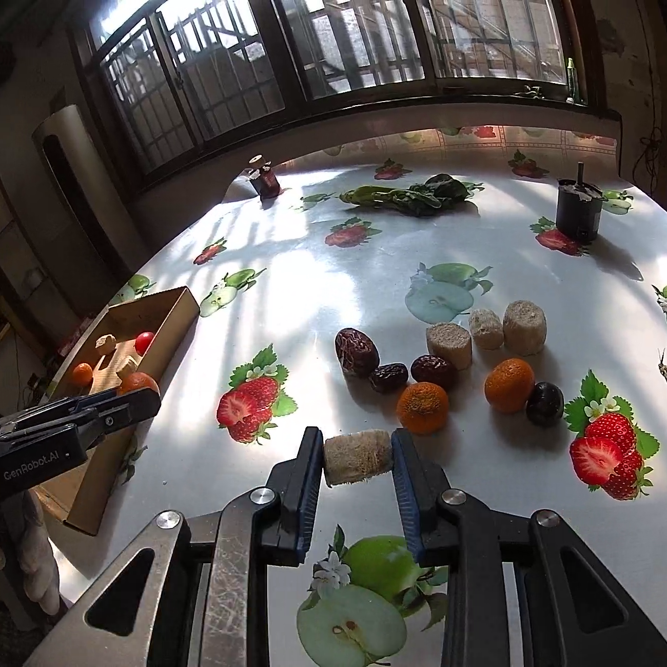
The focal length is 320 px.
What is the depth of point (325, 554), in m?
0.15
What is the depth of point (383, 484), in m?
0.17
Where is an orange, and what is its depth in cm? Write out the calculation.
Position in the image: (422, 408)
Edges: (422, 381), (422, 434)
Apparent size = 434 - 381 = 53 px
Actual size ≈ 3.1 cm
Distance = focal length · actual size / apparent size = 320 · 3.1 / 53 = 18.7 cm
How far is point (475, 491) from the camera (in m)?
0.16
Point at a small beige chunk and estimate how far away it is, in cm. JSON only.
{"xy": [356, 457], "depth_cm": 10.3}
